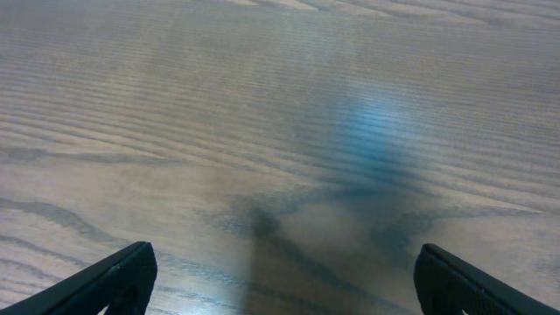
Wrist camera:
Work out which of the point at <310, 26> and the point at <330, 281> is closer to the camera.
A. the point at <330, 281>
B. the point at <310, 26>
Answer:
A
How far off is the point at <527, 197> from whoever took this picture?
A. 330 mm
B. 192 mm
Answer:
B
Calculate the distance from the point at <340, 95> to the point at <527, 197>.
A. 283 mm
B. 149 mm
C. 1027 mm
D. 539 mm
Answer:
B
Q: distance between the point at <330, 281> and the point at <195, 92>?
A. 182 mm
B. 108 mm
Answer:
A
What's the length of the vector from the point at <452, 234> to the point at <310, 26>?
A. 214 mm
B. 112 mm
C. 31 mm
D. 59 mm
Answer:
A
Camera distance of the point at <195, 92>?
A. 118 mm
B. 28 mm
C. 57 mm
D. 244 mm
Answer:
D
